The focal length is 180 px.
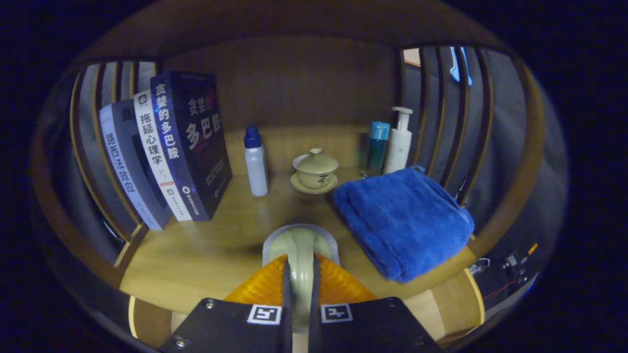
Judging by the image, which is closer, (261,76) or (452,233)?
(452,233)

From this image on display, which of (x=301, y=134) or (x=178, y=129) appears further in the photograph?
(x=301, y=134)

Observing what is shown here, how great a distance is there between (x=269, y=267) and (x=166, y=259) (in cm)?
20.4

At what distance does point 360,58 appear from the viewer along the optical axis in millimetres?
318

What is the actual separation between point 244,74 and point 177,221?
13.68 inches

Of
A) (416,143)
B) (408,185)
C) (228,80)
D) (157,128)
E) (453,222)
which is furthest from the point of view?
(416,143)

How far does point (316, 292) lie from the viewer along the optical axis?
3.28 inches

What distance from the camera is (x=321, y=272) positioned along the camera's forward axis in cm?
10.8

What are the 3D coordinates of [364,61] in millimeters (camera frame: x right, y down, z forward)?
(117, -298, 323)

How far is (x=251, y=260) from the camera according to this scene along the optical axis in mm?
203

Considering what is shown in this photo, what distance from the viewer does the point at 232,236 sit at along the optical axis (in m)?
0.239

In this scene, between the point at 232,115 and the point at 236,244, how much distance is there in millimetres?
286

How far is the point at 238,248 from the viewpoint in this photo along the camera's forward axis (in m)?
0.220

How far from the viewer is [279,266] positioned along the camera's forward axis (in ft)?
0.383

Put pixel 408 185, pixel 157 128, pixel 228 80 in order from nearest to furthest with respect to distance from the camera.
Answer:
pixel 157 128
pixel 408 185
pixel 228 80

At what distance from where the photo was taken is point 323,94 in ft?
1.163

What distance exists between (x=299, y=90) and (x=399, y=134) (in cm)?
22.4

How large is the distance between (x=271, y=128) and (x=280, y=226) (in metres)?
0.233

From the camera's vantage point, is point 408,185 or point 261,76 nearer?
point 408,185

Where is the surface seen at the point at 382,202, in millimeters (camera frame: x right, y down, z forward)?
(89, 38, 225)

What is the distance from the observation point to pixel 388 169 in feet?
1.233

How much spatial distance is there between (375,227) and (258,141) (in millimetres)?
232

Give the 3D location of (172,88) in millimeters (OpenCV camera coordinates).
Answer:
(-174, -133, 153)
